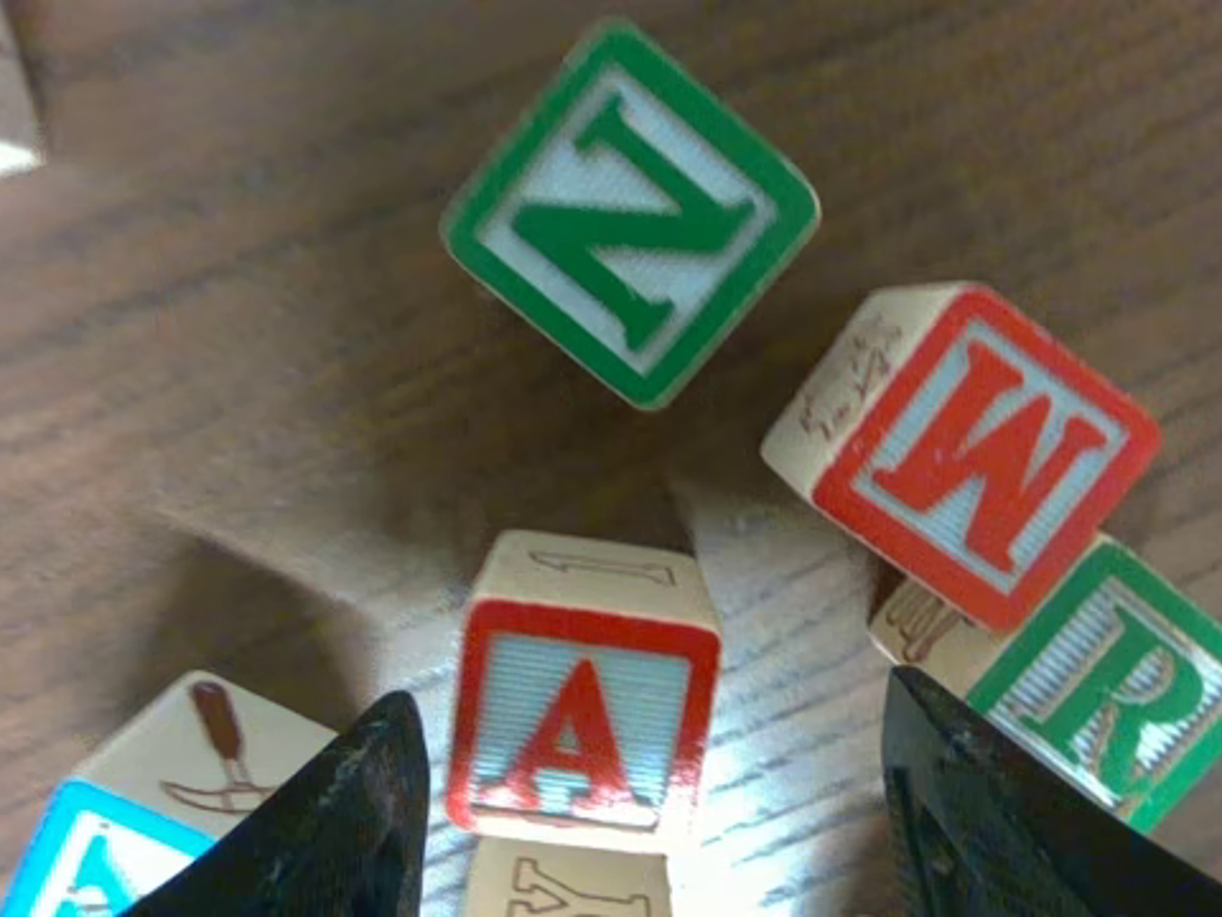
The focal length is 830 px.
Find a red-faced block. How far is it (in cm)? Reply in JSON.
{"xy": [594, 625], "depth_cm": 9.3}
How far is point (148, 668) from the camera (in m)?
0.123
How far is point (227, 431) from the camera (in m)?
0.118
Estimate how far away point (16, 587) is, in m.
0.121
